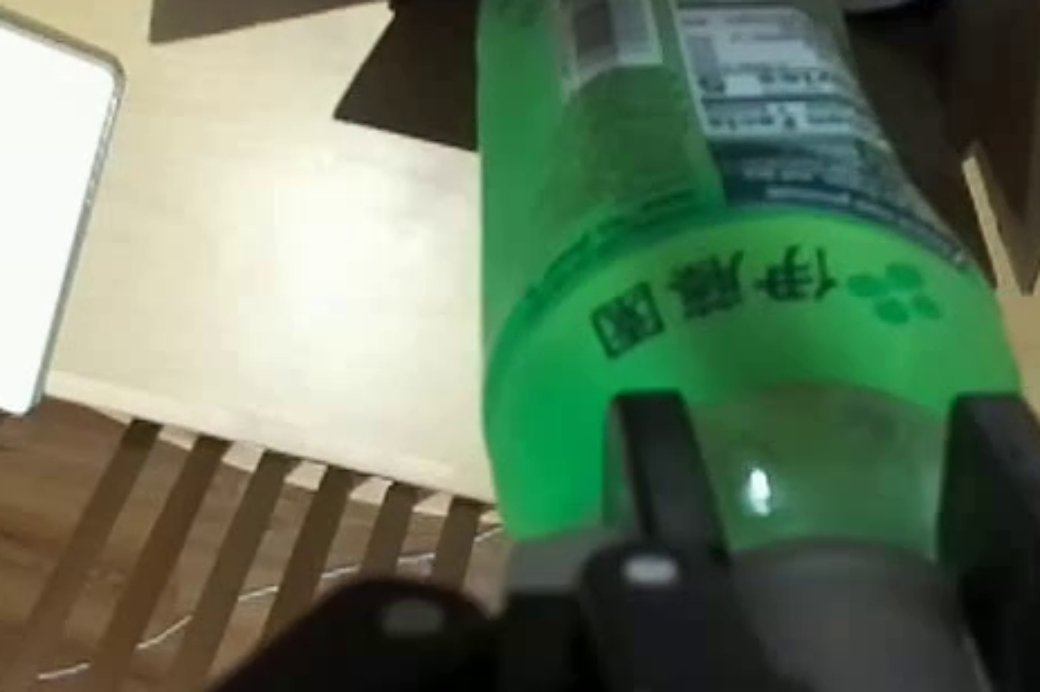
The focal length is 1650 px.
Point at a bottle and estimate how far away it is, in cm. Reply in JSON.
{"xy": [731, 268], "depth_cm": 18.9}
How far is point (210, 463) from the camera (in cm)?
112.0
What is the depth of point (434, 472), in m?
0.88
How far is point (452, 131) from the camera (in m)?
0.46
